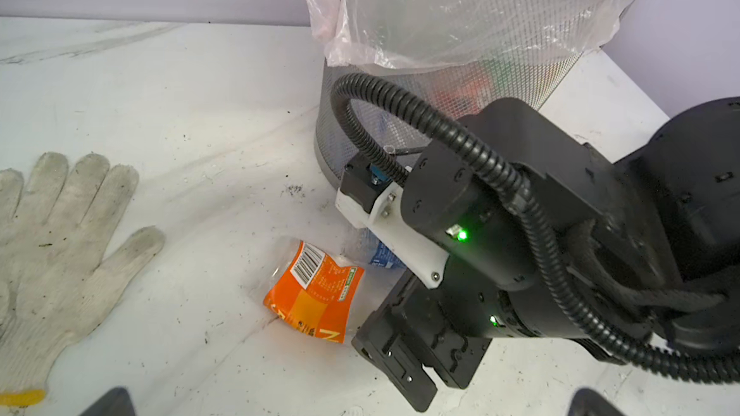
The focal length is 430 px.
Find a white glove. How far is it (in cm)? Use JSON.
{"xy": [35, 289], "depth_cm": 34.2}
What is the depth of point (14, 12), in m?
0.582
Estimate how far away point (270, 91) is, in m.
0.569
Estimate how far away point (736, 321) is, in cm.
14.6
